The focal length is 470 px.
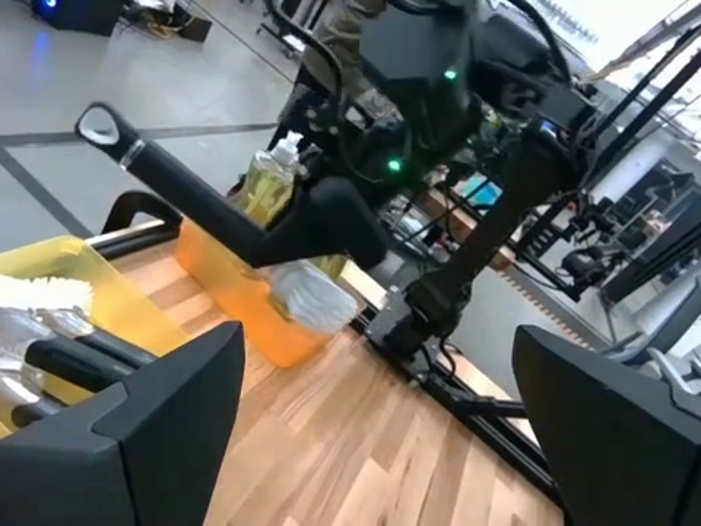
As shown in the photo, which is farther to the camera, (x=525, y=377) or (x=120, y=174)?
(x=120, y=174)

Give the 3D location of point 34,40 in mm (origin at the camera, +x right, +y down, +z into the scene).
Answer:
(-1852, -1305, 2731)

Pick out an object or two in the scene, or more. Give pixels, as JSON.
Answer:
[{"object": "black-handled dish brush", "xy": [203, 189]}]

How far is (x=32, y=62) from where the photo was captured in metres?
2.532

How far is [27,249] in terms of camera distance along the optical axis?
46.0cm

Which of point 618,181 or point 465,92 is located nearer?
point 465,92

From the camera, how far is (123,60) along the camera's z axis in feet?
10.497

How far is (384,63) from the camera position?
294mm

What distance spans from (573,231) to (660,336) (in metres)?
0.647

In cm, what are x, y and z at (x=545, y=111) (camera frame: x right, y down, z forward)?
(18.2, -14.1, 44.3)

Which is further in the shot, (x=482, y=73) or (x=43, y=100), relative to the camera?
(x=43, y=100)

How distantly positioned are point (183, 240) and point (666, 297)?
5.473m

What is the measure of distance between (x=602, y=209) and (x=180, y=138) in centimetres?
239.6

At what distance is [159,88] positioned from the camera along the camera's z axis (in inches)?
125.90

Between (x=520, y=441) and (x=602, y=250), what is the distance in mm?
1117

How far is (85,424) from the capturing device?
6.0 cm

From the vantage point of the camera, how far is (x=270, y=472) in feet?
1.649

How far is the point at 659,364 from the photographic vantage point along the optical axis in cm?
211.6
